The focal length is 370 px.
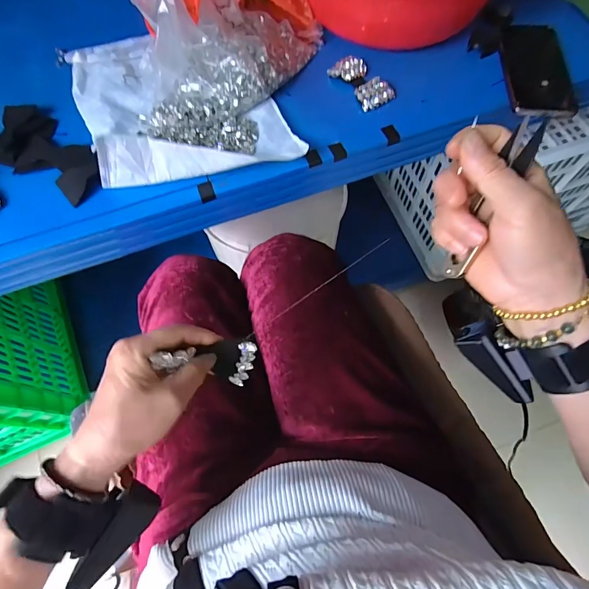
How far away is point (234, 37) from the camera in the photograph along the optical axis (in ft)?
1.503

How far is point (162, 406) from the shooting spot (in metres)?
0.257

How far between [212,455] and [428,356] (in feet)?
0.964

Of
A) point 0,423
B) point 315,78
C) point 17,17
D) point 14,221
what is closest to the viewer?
point 14,221

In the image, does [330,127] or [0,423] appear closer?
[330,127]

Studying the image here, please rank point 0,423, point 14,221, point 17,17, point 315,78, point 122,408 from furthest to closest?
point 0,423 > point 17,17 > point 315,78 > point 14,221 > point 122,408

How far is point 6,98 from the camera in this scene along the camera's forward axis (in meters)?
0.504

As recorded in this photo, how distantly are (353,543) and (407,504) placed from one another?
0.244ft

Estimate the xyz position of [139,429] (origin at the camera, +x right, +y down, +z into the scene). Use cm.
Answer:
(-10.5, 9.2, 25.2)

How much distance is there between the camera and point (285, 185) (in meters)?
0.455

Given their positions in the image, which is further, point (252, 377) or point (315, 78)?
point (315, 78)

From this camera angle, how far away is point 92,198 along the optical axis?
1.381ft

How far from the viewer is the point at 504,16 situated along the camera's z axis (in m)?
0.509

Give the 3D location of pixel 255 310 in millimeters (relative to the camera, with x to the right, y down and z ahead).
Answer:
(-50, 21, 473)

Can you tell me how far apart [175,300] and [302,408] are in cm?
19.9

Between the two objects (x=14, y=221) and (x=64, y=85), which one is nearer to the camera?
(x=14, y=221)

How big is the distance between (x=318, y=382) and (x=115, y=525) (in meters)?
0.220

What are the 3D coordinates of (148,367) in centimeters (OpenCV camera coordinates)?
(-10.4, 5.2, 26.3)

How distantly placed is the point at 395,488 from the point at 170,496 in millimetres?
211

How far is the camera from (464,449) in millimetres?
435

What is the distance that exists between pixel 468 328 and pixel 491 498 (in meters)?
0.258

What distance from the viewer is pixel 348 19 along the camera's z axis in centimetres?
48.4

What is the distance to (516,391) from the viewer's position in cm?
28.3
